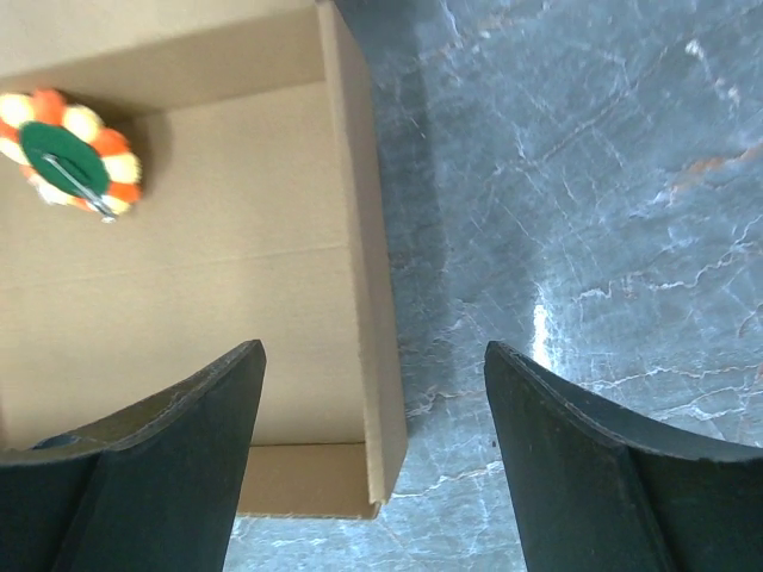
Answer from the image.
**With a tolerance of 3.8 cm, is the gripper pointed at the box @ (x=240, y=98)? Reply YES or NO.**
NO

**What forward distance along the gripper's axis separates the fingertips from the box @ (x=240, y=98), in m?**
0.14 m

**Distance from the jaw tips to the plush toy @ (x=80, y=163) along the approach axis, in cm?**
10 cm

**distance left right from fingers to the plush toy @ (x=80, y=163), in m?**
Left: 0.14 m

